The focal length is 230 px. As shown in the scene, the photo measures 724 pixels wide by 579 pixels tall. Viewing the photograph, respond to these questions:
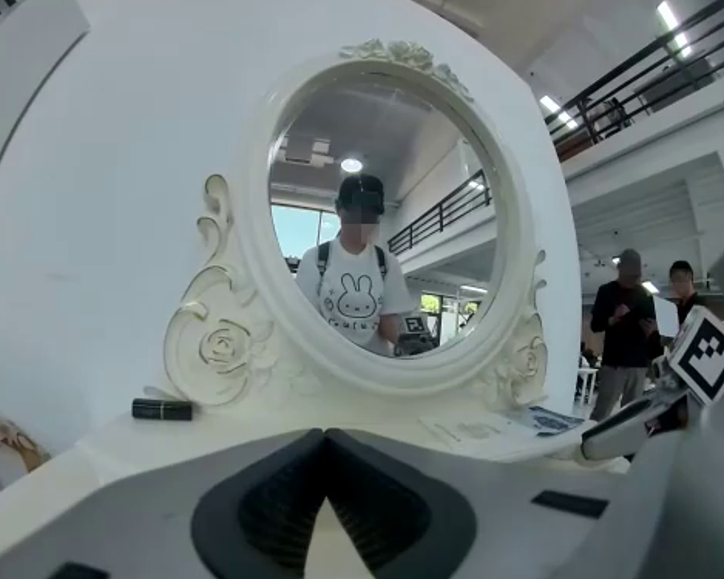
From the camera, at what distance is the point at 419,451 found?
0.080m

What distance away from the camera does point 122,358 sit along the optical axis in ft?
0.664

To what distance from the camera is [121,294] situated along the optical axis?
8.44 inches

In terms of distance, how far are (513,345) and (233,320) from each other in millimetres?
448

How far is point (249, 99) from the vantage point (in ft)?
0.951

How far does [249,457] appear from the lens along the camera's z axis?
6.6 centimetres

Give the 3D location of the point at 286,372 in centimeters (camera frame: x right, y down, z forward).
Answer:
(-9.3, 10.5, 26.8)

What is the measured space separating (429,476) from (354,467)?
0.099 feet

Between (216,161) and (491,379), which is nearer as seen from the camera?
(216,161)

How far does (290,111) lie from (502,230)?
444 millimetres

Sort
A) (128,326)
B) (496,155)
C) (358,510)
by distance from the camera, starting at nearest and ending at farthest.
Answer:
(358,510) → (128,326) → (496,155)

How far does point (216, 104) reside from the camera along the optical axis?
0.930 feet

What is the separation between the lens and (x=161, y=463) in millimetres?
125

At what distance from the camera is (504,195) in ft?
1.462

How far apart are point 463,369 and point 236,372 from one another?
0.318 m

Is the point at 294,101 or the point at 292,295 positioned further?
the point at 294,101

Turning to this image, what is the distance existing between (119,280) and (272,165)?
10.70 inches

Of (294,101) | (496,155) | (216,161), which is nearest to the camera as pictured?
(216,161)

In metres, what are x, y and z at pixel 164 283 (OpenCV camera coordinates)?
(-0.246, -0.012, 0.231)

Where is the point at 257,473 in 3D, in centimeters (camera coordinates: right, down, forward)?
(-3.2, 5.9, 5.6)

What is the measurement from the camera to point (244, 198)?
0.264 m

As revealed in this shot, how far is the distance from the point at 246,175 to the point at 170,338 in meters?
0.231

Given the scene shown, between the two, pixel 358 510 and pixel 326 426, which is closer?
pixel 358 510
